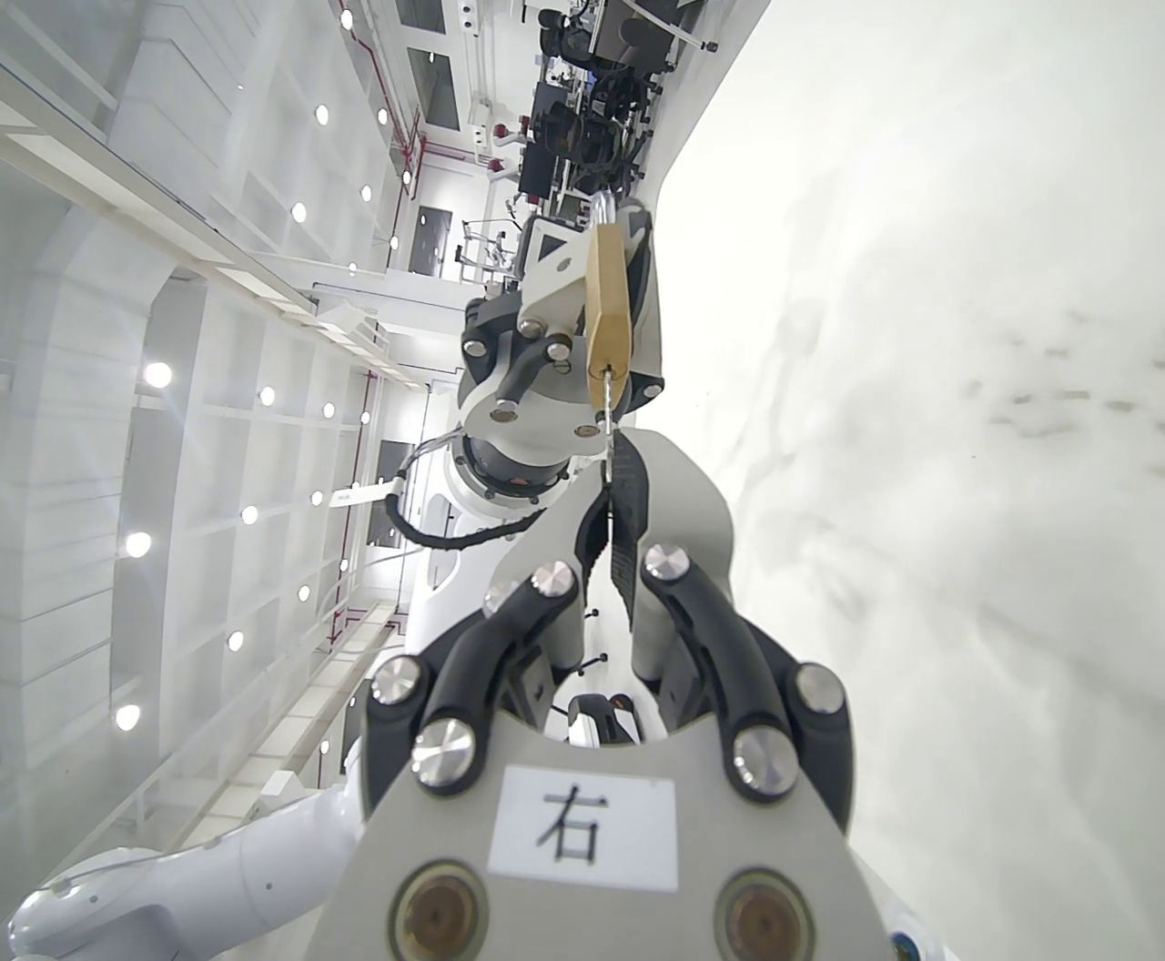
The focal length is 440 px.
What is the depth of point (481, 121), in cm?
523.4
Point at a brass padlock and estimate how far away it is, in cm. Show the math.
Location: (609, 309)
Edge pixels: (608, 219), (608, 415)
Apparent size = 415 - 219 = 196 px
Actual size ≈ 5.4 cm
Distance = focal length · actual size / apparent size = 440 · 5.4 / 196 = 12.1 cm
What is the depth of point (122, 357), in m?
2.620
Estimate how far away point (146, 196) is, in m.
2.233
